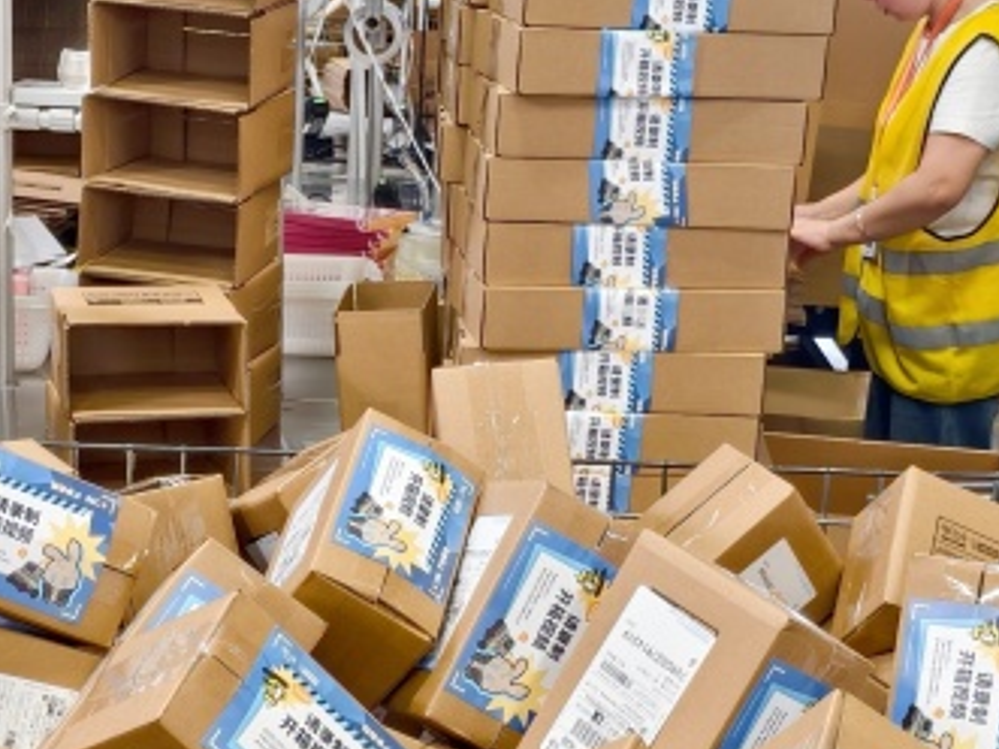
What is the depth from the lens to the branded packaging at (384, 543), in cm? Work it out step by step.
Edge pixels: (455, 461), (315, 654)
True size across the line of sight ≈ 18.4 cm
Size in the image = √((455 - 315)² + (654 - 461)²) = 238 px
Focal length ≈ 1600 px
Distance from the camera = focal length × true size / size in the image = 1600 × 18.4 / 238 = 123.7 cm
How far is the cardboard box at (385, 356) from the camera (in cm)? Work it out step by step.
Edge pixels: (423, 280), (424, 433)
True size across the line of sight ≈ 17.1 cm
Size in the image = √((424 - 423)² + (433 - 280)²) = 153 px
Distance from the camera = focal length × true size / size in the image = 1600 × 17.1 / 153 = 178.8 cm
